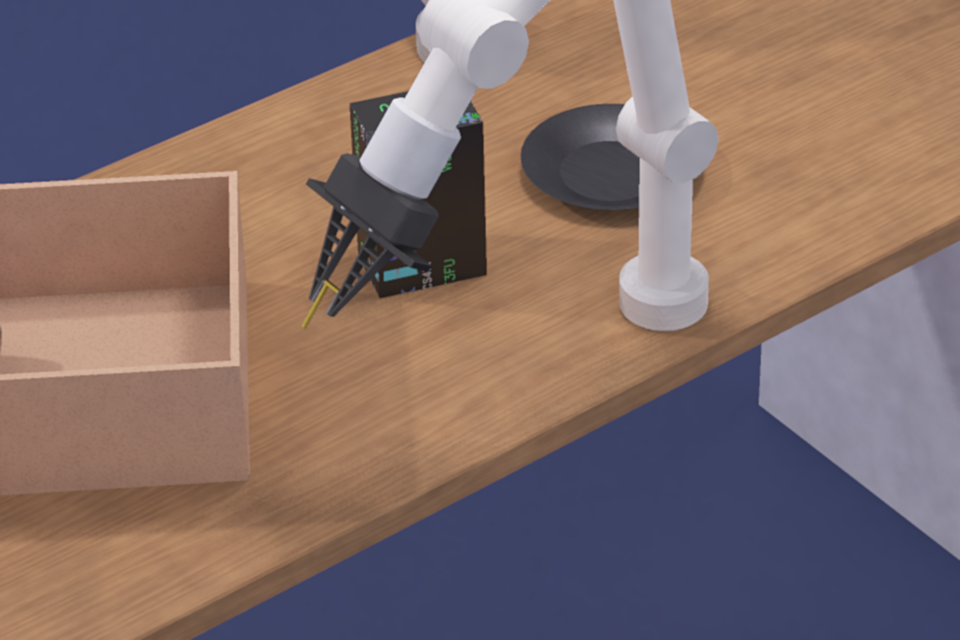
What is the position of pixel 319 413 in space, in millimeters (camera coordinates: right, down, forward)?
(-133, 77, 2538)

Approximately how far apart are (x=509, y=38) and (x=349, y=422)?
0.394 m

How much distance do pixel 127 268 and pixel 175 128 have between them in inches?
59.44

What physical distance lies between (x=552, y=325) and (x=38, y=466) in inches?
18.22

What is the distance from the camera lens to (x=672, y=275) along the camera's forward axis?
2.591 meters

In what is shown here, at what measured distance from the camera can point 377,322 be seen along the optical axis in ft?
8.628

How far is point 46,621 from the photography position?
2353 millimetres

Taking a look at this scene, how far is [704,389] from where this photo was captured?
369.3 cm

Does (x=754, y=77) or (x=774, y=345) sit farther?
(x=774, y=345)

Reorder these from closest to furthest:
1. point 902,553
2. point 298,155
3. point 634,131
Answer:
1. point 634,131
2. point 298,155
3. point 902,553

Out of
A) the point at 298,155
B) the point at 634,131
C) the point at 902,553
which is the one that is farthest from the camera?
the point at 902,553

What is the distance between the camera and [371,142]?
7.670ft

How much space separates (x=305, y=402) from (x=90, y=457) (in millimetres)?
199

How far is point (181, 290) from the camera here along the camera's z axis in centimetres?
266.5

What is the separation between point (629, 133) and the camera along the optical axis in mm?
2519

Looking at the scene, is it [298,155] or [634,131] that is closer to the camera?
[634,131]

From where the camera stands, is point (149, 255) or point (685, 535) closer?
point (149, 255)

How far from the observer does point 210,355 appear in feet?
8.514

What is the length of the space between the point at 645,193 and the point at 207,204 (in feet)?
1.234

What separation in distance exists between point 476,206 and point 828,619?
0.951 meters

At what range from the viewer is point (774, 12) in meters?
2.993

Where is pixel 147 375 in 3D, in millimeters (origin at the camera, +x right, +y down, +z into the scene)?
(-260, 43, 2400)

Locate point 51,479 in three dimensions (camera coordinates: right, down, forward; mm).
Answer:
(-344, 128, 2460)
